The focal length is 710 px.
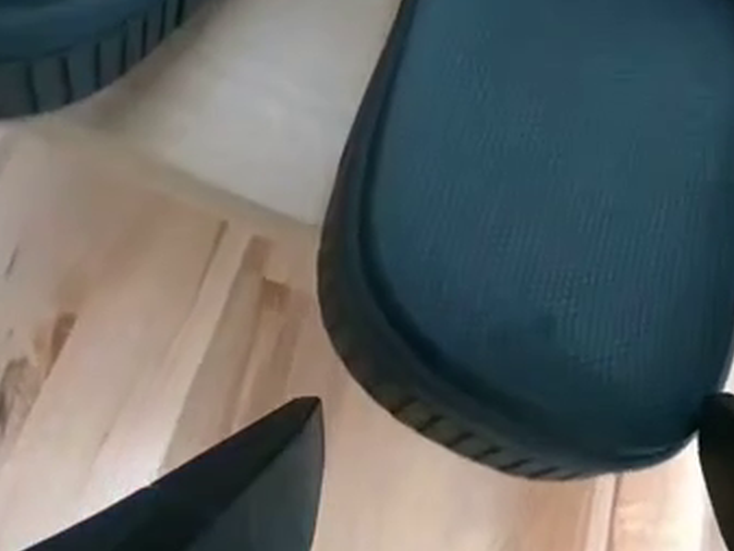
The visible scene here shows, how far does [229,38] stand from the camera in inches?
5.35

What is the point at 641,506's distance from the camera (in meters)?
0.285

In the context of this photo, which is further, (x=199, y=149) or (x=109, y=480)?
(x=109, y=480)

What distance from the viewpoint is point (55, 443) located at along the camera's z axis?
240mm

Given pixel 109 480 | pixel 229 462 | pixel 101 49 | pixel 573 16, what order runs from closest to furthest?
pixel 229 462, pixel 101 49, pixel 573 16, pixel 109 480

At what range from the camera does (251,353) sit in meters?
0.268

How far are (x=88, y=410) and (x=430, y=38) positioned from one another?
0.613 ft

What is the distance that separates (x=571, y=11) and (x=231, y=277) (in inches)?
7.12

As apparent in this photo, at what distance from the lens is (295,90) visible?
0.448ft

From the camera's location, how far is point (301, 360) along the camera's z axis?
0.272m

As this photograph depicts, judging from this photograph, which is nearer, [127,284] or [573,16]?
[573,16]

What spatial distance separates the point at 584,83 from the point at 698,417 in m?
0.060

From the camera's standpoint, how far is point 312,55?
5.52 inches

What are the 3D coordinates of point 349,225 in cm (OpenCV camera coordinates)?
(-0.2, -0.7, 10.2)

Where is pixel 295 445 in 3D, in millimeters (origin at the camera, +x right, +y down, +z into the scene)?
(-9, 21, 89)

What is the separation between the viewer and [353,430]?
26.7cm

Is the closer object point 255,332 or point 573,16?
point 573,16

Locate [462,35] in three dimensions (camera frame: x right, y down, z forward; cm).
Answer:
(1.6, -4.0, 11.7)

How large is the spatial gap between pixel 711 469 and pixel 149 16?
10.5 cm

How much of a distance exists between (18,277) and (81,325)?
2.7 centimetres

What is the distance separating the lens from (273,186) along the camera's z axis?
5.06 inches

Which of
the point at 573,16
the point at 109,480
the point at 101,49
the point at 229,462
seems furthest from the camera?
the point at 109,480
